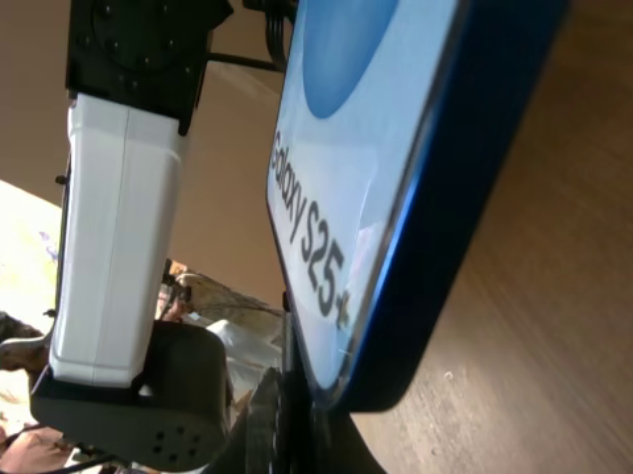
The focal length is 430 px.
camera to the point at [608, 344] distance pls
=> The camera is 37.3 cm from the point at [608, 344].
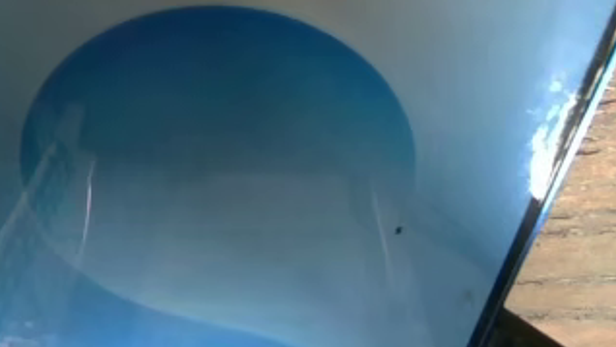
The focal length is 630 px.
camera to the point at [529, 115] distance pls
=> The camera is 7.5 cm from the point at [529, 115].
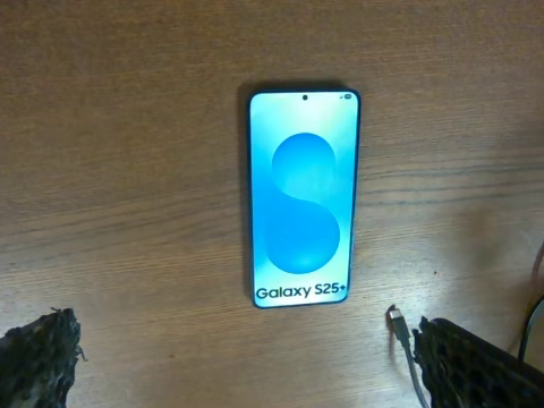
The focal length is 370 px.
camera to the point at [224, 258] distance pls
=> The camera is 27.1 cm from the point at [224, 258].
